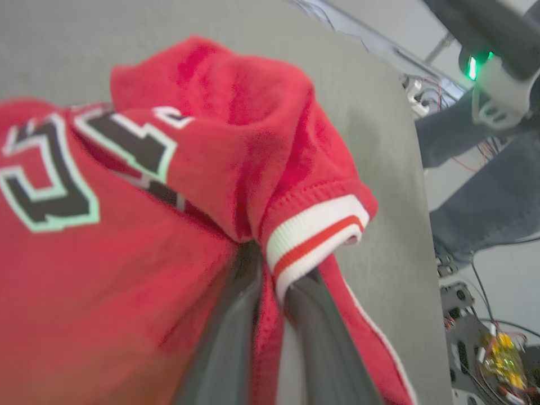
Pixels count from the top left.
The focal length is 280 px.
Given pixel (x=88, y=34) and pixel (x=85, y=88), return the one closer to the camera.
pixel (x=85, y=88)
Given pixel (x=111, y=53) and pixel (x=235, y=16), return the one closer to the camera.
pixel (x=111, y=53)
Given pixel (x=226, y=39) and pixel (x=40, y=53), return the one closer to the camera.
pixel (x=40, y=53)
Need depth of pixel (x=200, y=23) from the camera. (in m)
0.248
